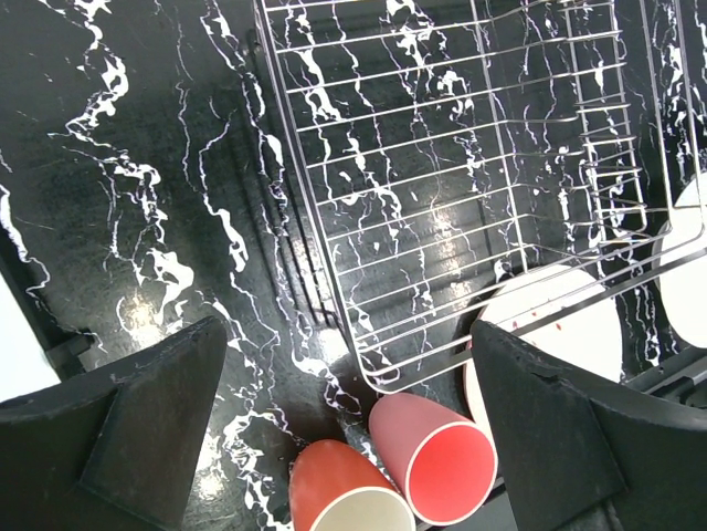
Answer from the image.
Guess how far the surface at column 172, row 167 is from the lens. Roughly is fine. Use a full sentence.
Relative to the camera, the surface at column 172, row 167 sits at a depth of 33 centimeters.
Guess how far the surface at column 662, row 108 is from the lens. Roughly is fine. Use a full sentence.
Relative to the camera, the surface at column 662, row 108 sits at a depth of 50 centimeters.
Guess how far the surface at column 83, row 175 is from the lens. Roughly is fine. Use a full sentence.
Relative to the camera, the surface at column 83, row 175 sits at a depth of 31 centimeters.
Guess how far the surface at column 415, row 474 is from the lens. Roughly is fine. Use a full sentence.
Relative to the camera, the surface at column 415, row 474 sits at a depth of 36 centimeters.
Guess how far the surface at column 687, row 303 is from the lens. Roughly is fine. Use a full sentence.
Relative to the camera, the surface at column 687, row 303 sits at a depth of 52 centimeters.
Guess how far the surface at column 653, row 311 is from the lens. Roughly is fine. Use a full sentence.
Relative to the camera, the surface at column 653, row 311 sits at a depth of 52 centimeters.
